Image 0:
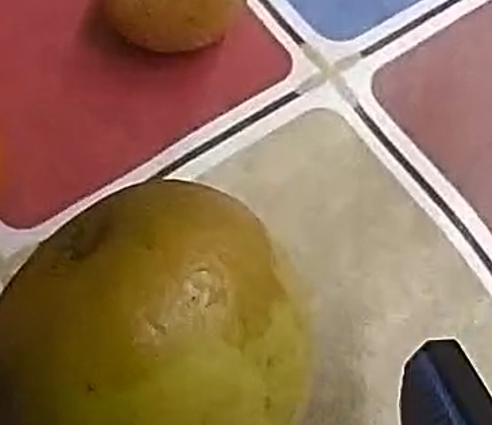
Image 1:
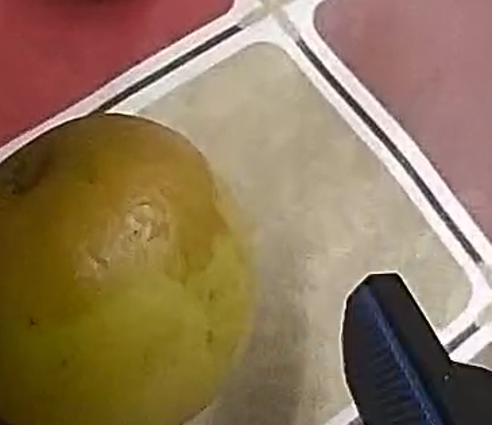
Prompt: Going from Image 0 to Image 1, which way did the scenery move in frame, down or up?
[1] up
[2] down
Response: [1]

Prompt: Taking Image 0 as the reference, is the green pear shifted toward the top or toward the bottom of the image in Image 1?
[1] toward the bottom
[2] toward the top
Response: [2]

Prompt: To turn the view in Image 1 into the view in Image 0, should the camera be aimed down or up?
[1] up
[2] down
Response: [1]

